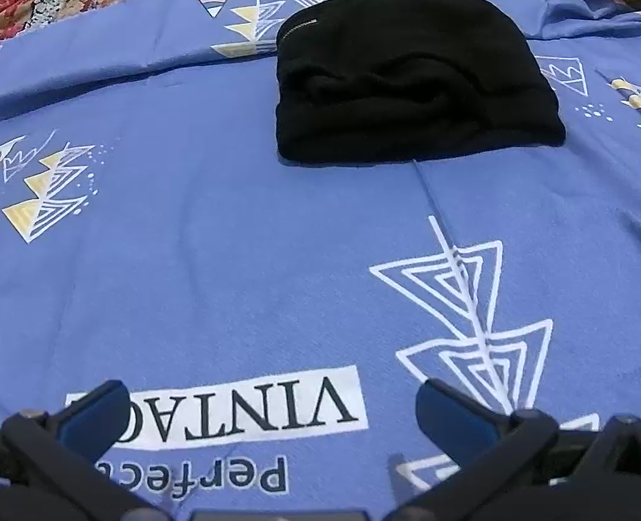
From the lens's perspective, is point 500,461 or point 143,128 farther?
point 143,128

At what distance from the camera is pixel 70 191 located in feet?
1.183

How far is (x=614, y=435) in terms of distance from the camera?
0.081 m

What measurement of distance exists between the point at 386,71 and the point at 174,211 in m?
0.190

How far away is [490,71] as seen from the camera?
1.058ft

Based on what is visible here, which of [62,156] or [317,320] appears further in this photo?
[62,156]

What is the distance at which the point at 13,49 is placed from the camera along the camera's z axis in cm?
56.0

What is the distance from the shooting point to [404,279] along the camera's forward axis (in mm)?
262

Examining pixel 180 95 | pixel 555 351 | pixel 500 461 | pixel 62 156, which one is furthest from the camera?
pixel 180 95

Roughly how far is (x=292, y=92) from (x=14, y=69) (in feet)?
1.631

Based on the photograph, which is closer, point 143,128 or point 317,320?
point 317,320

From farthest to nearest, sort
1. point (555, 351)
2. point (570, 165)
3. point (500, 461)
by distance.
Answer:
point (570, 165), point (555, 351), point (500, 461)

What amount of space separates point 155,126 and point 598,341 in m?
0.411

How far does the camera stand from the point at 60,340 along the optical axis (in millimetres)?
256

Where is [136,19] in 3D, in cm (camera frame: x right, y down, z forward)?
(-24.1, -33.1, 52.0)

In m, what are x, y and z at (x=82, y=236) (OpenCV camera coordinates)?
(-0.182, -0.020, 0.318)

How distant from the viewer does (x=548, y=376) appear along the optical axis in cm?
20.7

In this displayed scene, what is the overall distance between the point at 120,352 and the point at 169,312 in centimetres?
3.9

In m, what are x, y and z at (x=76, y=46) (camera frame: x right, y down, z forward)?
(-0.334, -0.306, 0.520)

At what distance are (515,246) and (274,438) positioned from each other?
0.591 feet

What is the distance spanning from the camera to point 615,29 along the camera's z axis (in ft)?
1.525

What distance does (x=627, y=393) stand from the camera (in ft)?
0.624

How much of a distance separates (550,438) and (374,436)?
0.419 feet
